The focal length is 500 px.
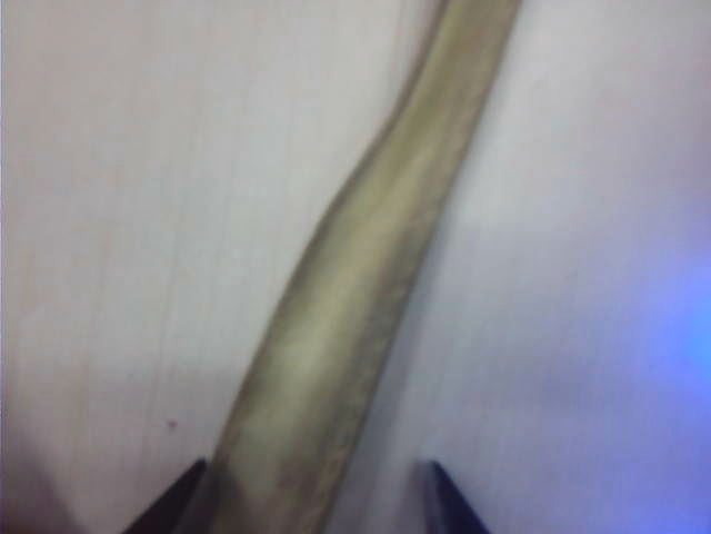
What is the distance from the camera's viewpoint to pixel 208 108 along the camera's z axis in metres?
0.106

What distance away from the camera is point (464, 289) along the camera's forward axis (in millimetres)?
105

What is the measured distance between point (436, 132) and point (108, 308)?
7.6 cm

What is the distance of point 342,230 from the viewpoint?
0.100 m

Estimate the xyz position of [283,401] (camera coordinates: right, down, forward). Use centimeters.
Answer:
(-1.6, 2.5, 9.7)

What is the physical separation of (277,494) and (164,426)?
0.028 m

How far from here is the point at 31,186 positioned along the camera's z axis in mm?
106

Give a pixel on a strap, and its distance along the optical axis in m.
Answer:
(367, 256), 0.098 m

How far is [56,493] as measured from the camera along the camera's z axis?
10.5cm

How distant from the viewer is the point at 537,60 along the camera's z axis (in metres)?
0.106

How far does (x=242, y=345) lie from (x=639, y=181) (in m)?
0.089

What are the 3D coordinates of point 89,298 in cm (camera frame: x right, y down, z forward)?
(-5.7, 0.6, 10.5)

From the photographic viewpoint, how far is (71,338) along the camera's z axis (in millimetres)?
105

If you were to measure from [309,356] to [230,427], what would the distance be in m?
0.022

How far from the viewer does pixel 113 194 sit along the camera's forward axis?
106 mm
